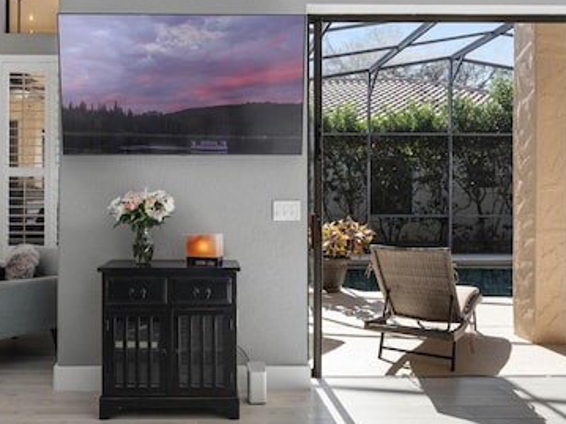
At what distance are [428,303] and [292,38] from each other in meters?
2.15

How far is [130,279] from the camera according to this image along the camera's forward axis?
320 centimetres

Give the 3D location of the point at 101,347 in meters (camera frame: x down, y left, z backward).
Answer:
(0.79, 1.06, -3.35)

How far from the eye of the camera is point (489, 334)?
5.41 metres

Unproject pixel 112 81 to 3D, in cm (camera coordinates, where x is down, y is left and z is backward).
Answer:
(-79, 102, -346)

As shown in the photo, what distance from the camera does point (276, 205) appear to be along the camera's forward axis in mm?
3752

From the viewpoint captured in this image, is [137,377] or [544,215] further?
[544,215]

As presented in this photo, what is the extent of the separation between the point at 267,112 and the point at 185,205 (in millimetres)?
768

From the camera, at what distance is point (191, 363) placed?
324 centimetres

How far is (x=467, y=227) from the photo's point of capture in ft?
34.4

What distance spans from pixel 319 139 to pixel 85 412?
7.25ft

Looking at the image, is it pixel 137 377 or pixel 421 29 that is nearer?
pixel 137 377

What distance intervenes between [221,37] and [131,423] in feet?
7.41

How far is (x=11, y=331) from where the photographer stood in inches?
154

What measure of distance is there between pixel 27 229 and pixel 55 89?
1.21 meters

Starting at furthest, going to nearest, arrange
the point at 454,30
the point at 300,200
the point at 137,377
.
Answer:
1. the point at 454,30
2. the point at 300,200
3. the point at 137,377

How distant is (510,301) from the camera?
278 inches

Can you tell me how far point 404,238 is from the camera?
34.1ft

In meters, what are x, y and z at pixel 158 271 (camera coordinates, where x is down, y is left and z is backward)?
(0.33, 0.69, -3.21)

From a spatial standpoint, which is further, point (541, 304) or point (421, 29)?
point (421, 29)

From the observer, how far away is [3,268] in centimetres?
420

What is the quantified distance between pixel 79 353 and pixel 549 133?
4.12 m

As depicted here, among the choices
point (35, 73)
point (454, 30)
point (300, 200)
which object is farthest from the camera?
point (454, 30)
